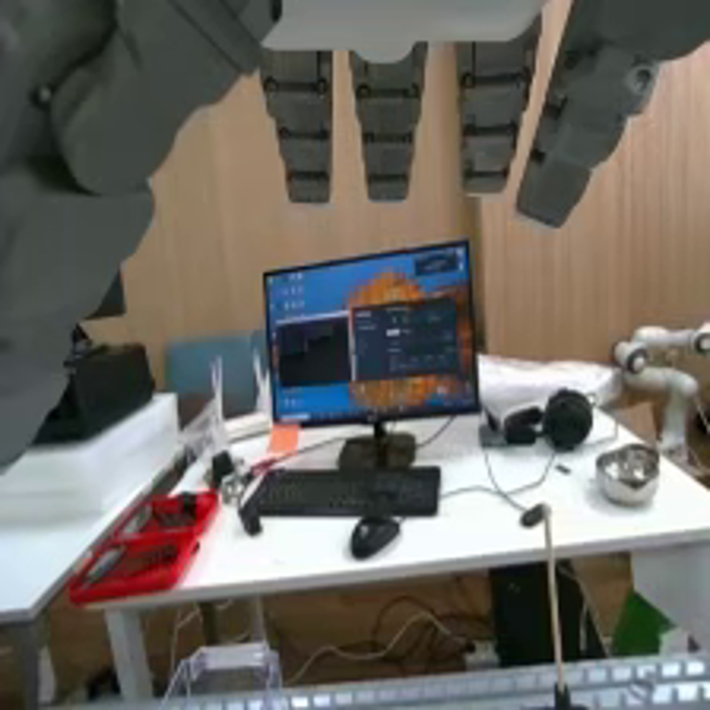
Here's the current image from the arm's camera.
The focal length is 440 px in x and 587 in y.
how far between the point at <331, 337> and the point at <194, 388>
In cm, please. 195.7 cm
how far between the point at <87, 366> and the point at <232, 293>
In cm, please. 180.9 cm
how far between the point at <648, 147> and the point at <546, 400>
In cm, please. 201.7 cm
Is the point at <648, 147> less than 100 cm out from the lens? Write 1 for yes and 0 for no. 0
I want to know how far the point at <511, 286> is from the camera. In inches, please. 101.5 in
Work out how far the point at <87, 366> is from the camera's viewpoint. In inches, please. 44.1 in
